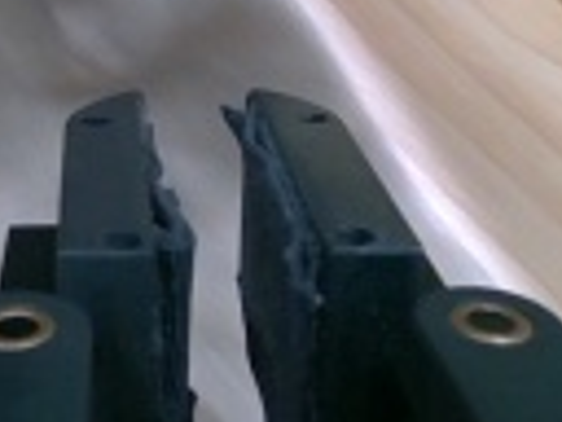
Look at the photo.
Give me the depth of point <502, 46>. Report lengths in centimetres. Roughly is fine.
17 centimetres
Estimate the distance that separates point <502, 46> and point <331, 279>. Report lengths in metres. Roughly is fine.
0.11 metres
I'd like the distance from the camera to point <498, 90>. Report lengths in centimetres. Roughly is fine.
17 centimetres
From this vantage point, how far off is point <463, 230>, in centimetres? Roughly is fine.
16 centimetres
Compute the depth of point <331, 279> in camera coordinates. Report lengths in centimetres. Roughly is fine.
8 centimetres
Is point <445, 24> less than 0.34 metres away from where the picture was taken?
yes
